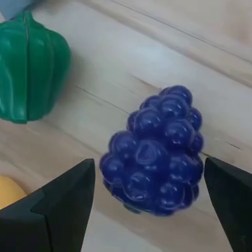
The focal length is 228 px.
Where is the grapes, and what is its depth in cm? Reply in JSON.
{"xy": [155, 168], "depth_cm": 8.6}
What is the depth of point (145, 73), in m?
0.14
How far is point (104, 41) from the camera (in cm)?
14.1
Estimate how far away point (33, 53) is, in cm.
10.9
